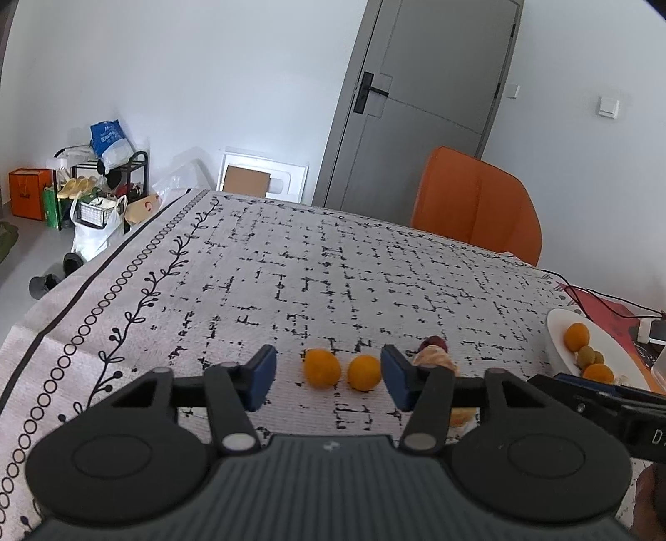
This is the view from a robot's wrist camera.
Q: Is the camera more than 3 meters away from the grey door near (421, 96)? Return JSON.
A: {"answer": false}
Q: How far is the grey door near (421, 96) located from the spot at (439, 430) in metres? Return JSON.
A: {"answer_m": 1.75}
Q: I need the actual distance from the shoe rack near (96, 187) to the orange chair near (479, 204), not the on-screen one. (Unit: metres) Return JSON.
A: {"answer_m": 1.75}
